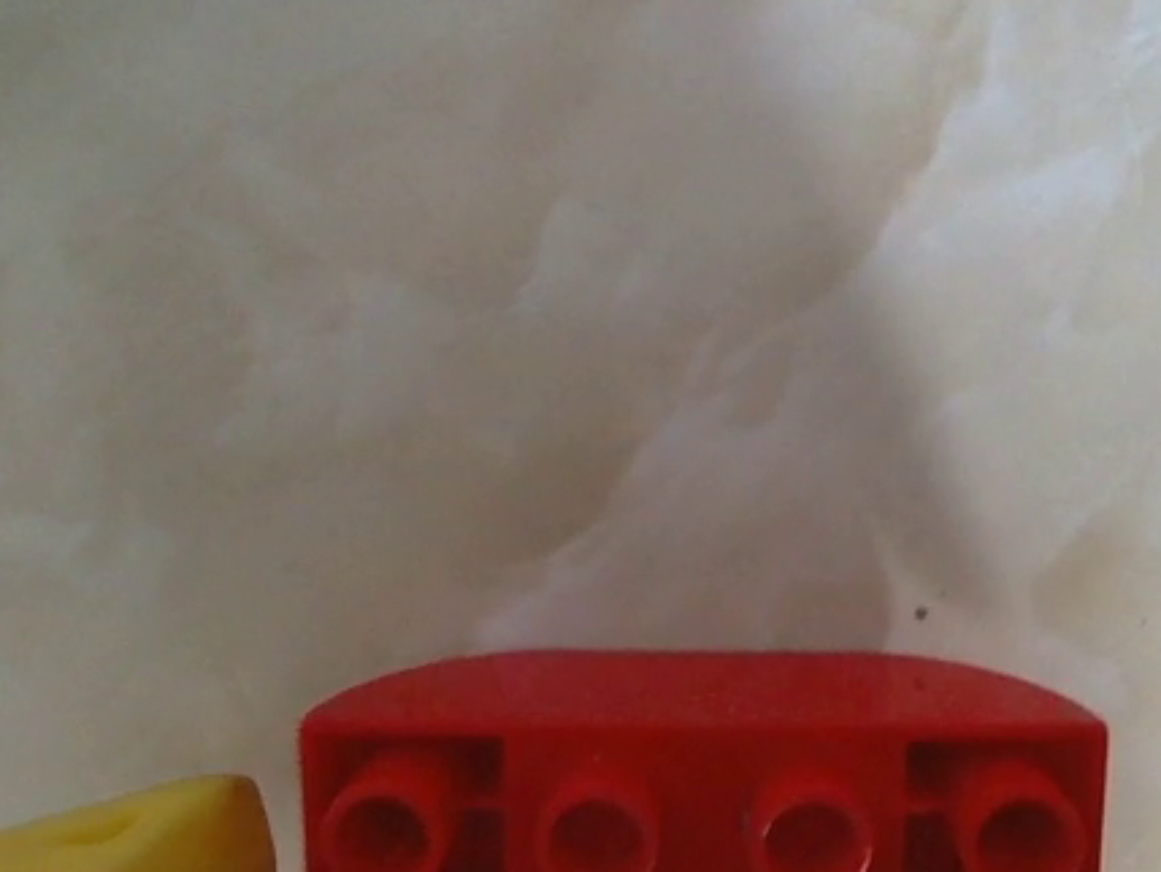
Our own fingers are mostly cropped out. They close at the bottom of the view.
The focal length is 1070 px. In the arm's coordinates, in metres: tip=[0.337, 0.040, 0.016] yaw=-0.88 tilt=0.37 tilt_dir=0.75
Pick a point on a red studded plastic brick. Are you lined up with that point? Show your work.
Red studded plastic brick: at (699, 783)
Going straight down, the gripper lands at: (732, 831)
Gap right in the image ≈ -0.003 m
Gap up in the image ≈ 0.009 m
Image right, in the arm's axes = (cos(yaw), sin(yaw)) = (cos(-0.88), sin(-0.88)) = (0.637, -0.771)
Image up, in the arm's axes = (-sin(yaw), cos(yaw)) = (0.771, 0.637)
Move = gap right × image right + gap up × image up = -0.003 × (0.637, -0.771) + 0.009 × (0.771, 0.637) = (0.005, 0.008) m
Target = tip + move = (0.337, 0.040) + (0.005, 0.008) = (0.342, 0.048) m
Length of the move = √(0.005² + 0.008²) = 0.009 m
Lined up (within 0.02 m)? 0.009 < 0.02, so yes
